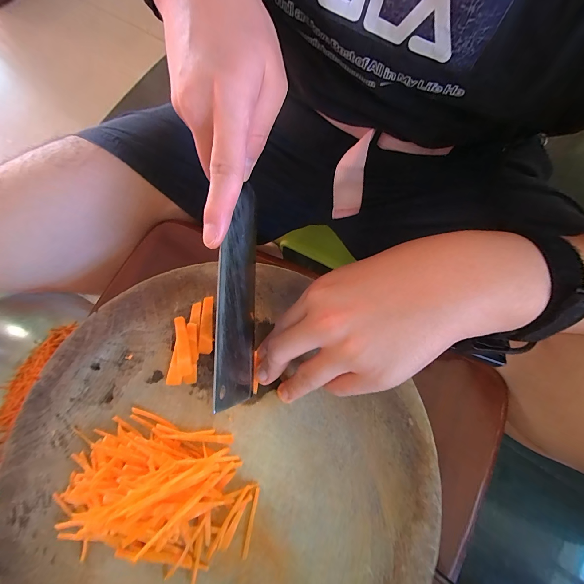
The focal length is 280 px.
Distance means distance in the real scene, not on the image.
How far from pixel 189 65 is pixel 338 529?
0.330 metres

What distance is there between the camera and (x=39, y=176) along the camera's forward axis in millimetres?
282

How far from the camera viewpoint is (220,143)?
0.565 feet

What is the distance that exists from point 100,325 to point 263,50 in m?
0.253

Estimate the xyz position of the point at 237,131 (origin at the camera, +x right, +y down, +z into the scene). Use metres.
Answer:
(-0.034, -0.098, 0.173)

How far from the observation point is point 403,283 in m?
0.157

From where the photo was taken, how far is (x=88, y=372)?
24.6 cm

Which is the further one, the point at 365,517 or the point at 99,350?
the point at 99,350

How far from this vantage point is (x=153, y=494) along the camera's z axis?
190 mm

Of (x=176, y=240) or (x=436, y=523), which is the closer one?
(x=436, y=523)

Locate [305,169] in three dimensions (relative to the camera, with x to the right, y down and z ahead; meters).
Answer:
(0.017, -0.153, 0.351)

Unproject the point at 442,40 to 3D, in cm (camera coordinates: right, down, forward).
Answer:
(9.2, -15.4, 17.2)

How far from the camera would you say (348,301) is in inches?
6.52

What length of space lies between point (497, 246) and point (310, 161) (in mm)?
248

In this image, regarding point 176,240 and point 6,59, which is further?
point 6,59

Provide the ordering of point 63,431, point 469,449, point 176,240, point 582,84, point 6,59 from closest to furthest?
point 582,84 < point 63,431 < point 469,449 < point 176,240 < point 6,59

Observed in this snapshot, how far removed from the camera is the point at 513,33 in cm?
16.1

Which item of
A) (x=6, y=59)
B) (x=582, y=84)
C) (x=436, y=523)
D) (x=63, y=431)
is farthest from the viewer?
(x=6, y=59)

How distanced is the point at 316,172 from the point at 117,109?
1052mm

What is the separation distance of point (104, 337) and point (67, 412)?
0.066m

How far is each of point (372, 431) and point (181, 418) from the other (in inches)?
6.20

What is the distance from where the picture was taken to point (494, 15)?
0.505 ft

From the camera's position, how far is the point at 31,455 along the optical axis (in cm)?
22.9
